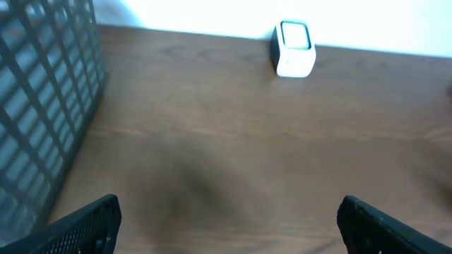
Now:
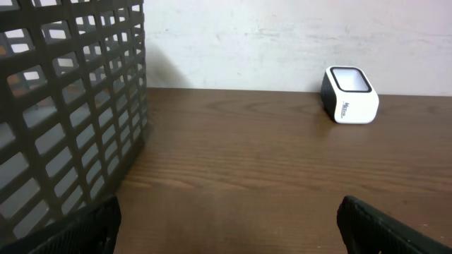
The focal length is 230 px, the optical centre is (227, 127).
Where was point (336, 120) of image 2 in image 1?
[278, 74]
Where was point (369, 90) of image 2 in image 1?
[309, 47]
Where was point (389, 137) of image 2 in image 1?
[317, 91]
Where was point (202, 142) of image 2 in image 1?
[157, 92]
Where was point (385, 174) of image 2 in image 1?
[304, 124]
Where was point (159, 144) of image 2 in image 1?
[117, 94]
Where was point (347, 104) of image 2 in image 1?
[288, 60]
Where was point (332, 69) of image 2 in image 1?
[282, 23]
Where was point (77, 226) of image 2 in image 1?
on the gripper
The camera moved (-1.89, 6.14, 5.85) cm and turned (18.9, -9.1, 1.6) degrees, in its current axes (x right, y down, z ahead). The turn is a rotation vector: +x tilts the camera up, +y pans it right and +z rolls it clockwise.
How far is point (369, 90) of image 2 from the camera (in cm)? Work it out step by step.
Match in image 1: (309, 47)
Lens distortion: small
Without the rotation = (309, 47) rotated by (-18.9, 9.1, -1.6) degrees = (345, 121)
Parallax in y = 121 - 90 = 31 px
Pixels from centre = 121 - 127 = -6 px
Depth = (focal length × move down - pixels from centre × move ahead) / parallax = (230 × 6.14 - (-6) × 5.85) / 31 = (1412.2 - (-35.1)) / 31 = 1447.3 / 31 = 46.7 cm
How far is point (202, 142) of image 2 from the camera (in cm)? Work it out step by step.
Match in image 1: (157, 92)
Lens distortion: small
Without the rotation = (157, 92) rotated by (-18.9, 9.1, -1.6) degrees = (196, 170)
Parallax in y = 170 - 142 = 28 px
Pixels from centre = 170 - 127 = 43 px
Depth = (focal length × move down - pixels from centre × move ahead) / parallax = (230 × 6.14 - 43 × 5.85) / 28 = (1412.2 - 251.55) / 28 = 1160.65 / 28 = 41.5 cm
